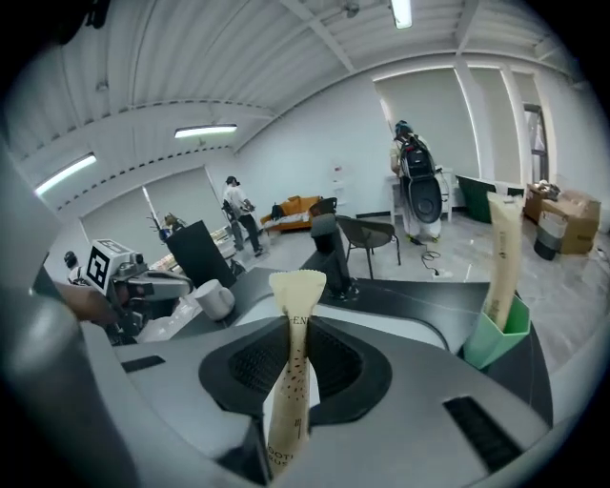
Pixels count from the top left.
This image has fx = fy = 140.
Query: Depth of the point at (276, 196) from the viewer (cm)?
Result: Roughly 379.2 centimetres
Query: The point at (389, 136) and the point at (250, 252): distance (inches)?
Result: Roughly 143.9 inches
